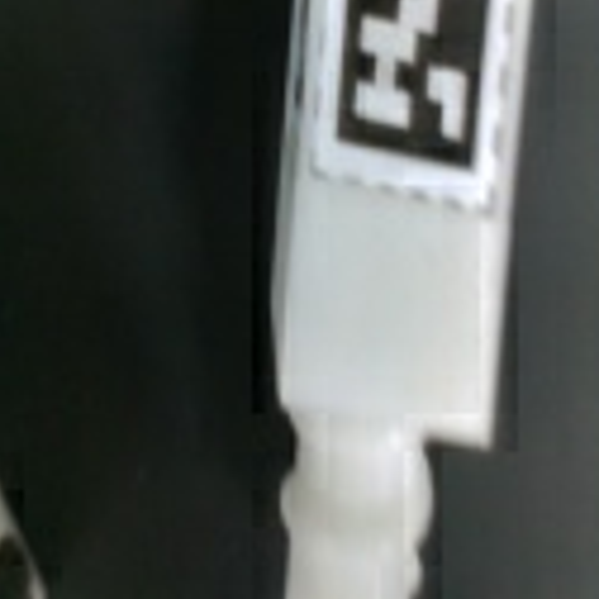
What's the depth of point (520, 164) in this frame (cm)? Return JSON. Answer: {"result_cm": 13.5}
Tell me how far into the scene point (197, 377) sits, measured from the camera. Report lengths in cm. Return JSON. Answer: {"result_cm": 13.6}
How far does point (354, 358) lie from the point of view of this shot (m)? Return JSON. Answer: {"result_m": 0.107}
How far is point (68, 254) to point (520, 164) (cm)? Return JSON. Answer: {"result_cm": 8.1}
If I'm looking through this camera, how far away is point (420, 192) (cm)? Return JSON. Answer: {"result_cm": 10.4}
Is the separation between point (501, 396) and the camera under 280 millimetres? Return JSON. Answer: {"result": true}
